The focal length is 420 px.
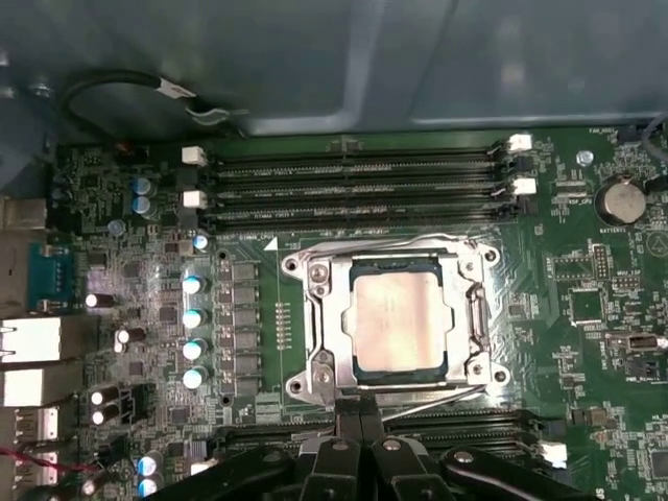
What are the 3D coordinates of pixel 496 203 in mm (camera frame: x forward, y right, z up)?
(195, 78, 24)

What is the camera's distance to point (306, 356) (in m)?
0.18

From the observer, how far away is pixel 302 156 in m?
0.20

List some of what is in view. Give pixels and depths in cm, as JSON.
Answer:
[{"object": "silvery cpu cover", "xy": [325, 314], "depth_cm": 18.6}]

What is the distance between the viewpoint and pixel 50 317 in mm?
161

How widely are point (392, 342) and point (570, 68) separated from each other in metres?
0.13

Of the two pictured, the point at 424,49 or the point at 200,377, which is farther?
the point at 200,377

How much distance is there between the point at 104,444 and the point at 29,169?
127 millimetres

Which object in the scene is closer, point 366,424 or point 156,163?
point 366,424

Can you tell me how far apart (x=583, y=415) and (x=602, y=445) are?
0.051 feet

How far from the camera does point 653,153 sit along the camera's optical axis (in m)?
0.19

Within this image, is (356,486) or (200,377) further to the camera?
(200,377)

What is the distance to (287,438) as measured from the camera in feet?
0.60

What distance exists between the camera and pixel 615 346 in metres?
0.19

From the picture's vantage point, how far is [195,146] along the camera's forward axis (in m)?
0.18

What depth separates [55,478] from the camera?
0.17 metres

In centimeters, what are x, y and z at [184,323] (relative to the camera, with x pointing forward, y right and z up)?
(18.2, -6.5, -3.0)

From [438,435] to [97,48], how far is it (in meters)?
0.20
